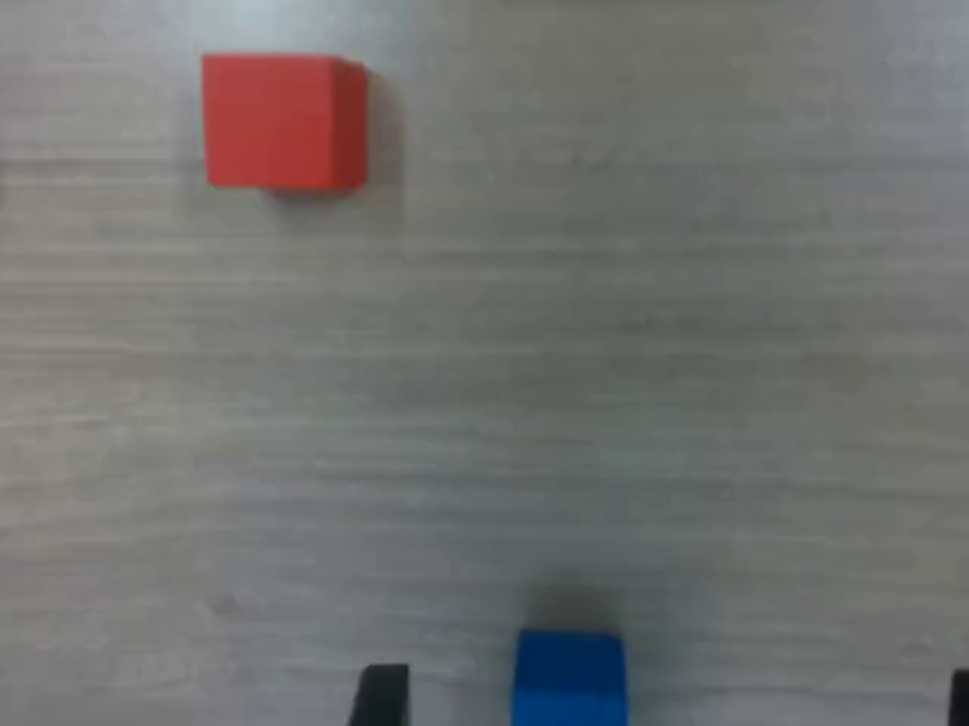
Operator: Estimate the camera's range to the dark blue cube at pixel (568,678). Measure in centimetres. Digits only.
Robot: 20.6
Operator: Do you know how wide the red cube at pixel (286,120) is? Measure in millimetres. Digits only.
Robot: 34
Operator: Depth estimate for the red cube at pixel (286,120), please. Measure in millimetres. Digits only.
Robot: 175
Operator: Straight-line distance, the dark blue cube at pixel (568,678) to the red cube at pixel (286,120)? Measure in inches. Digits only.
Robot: 5.2
